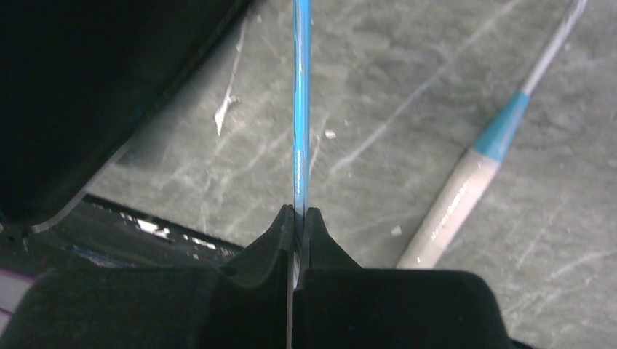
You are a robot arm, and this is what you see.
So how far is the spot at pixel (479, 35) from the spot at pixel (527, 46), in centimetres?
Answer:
about 3.4 centimetres
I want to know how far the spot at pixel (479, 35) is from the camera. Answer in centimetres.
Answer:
about 21.3 centimetres
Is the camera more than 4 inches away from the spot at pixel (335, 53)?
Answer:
yes
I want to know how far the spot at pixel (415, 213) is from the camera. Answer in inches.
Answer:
about 10.7 inches
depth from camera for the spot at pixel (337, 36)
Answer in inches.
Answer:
about 8.7 inches
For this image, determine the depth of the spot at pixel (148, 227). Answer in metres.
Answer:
about 0.299 metres
